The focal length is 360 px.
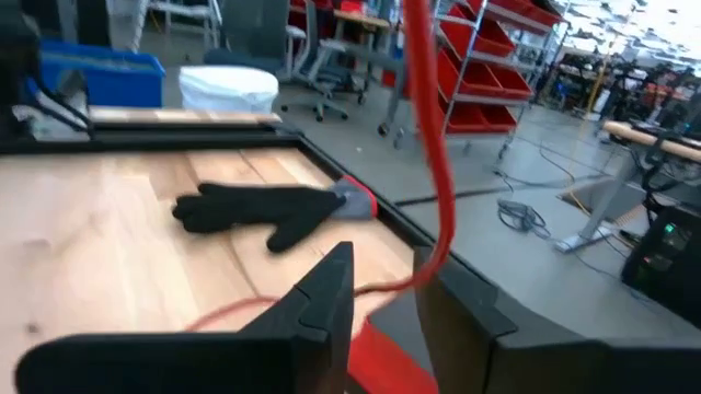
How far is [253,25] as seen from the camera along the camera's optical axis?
2636 mm

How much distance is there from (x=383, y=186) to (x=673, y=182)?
5.191 feet

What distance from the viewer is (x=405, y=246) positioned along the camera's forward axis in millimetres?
397

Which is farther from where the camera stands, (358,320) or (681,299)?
(681,299)

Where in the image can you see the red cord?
(429,153)

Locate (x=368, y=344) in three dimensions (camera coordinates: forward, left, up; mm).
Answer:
(216, -10, -89)

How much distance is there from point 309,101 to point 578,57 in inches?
157.35

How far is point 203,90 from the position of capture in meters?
1.412

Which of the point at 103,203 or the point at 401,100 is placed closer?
the point at 103,203

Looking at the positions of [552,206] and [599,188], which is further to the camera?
[599,188]

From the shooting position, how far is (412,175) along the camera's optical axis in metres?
2.686

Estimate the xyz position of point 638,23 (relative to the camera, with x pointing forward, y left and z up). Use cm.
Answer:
(445.7, -362.6, 222.5)

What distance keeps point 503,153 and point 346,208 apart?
12.114 ft

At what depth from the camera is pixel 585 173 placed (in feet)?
11.869

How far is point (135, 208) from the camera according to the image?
353 millimetres

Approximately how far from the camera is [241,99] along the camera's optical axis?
1.467 m

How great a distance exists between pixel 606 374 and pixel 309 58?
11.567 feet

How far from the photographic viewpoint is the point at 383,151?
3030mm
